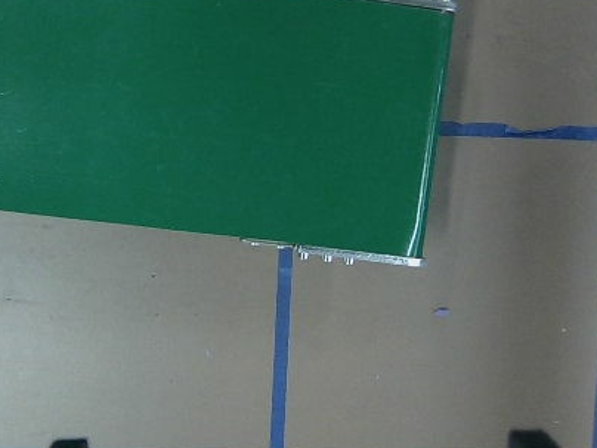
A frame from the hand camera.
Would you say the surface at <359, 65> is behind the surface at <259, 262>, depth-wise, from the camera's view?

Nope.

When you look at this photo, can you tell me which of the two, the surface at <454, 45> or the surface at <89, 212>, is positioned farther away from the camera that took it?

The surface at <454, 45>.

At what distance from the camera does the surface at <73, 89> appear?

392 mm.

